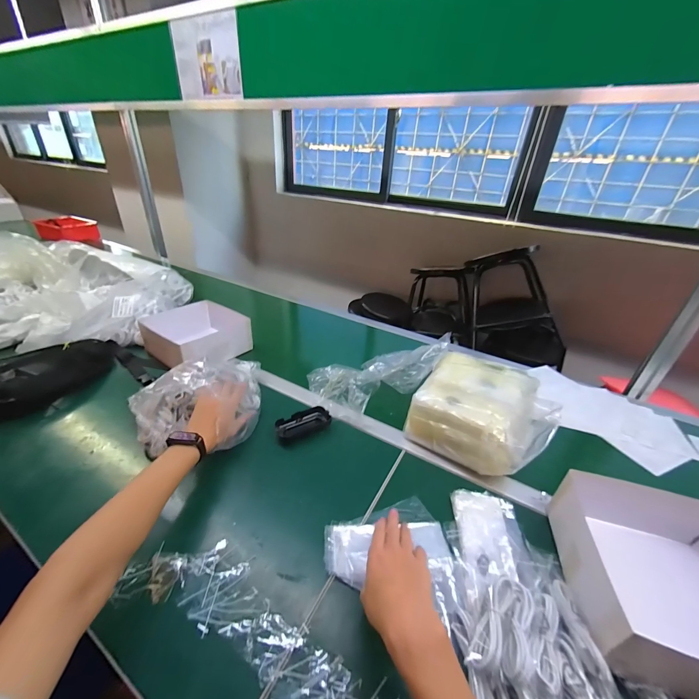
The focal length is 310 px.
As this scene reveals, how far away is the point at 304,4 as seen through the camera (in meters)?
0.888

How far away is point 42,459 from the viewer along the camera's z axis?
0.531 m

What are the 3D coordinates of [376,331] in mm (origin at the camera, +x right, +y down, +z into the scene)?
(185, -127, 2170)

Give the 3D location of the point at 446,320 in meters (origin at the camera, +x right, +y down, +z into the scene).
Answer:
(0.521, -0.156, 1.684)

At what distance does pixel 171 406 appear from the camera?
0.573 m

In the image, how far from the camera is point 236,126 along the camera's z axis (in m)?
1.781

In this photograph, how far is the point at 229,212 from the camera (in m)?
2.042

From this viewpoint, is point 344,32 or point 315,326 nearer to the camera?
point 344,32

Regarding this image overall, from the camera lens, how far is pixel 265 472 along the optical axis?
0.652m

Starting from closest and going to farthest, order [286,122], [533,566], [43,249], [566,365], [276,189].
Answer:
[533,566], [43,249], [566,365], [286,122], [276,189]

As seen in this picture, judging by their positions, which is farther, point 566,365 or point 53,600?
point 566,365

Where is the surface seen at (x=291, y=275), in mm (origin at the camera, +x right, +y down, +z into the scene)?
(-484, -614, 2595)

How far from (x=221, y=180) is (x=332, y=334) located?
1.446 m

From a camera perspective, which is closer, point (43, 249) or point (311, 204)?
point (43, 249)

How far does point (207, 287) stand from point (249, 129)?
107.0 cm

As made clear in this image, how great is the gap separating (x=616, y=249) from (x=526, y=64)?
66.7 cm

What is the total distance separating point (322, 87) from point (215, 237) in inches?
50.24

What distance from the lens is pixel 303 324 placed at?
282.8 centimetres

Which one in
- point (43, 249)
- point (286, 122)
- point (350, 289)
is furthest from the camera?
point (350, 289)

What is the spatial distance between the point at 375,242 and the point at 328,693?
96.01 inches

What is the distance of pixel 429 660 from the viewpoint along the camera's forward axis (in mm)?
270

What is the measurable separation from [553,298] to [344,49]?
1.189m

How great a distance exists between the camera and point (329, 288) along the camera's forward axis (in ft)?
8.812
